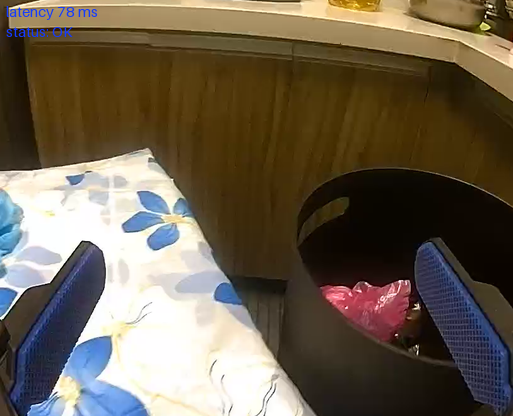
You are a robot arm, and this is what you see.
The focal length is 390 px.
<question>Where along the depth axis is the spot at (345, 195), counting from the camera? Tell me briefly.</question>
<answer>Close to 14.0 inches.</answer>
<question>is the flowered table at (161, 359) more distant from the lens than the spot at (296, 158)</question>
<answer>No.</answer>
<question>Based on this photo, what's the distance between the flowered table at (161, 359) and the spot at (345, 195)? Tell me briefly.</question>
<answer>roughly 8.5 inches</answer>
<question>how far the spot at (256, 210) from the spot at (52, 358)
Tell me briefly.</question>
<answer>Looks like 34.0 inches.</answer>
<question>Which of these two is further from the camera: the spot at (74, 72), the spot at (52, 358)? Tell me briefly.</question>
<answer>The spot at (74, 72) is more distant.</answer>
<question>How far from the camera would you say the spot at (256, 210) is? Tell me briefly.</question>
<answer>Estimated at 36.9 inches.</answer>
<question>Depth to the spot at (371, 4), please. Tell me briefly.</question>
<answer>Estimated at 36.9 inches.</answer>
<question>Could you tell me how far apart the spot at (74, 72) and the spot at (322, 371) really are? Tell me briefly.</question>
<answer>31.0 inches</answer>
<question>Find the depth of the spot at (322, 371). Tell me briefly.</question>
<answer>Depth: 9.6 inches.</answer>
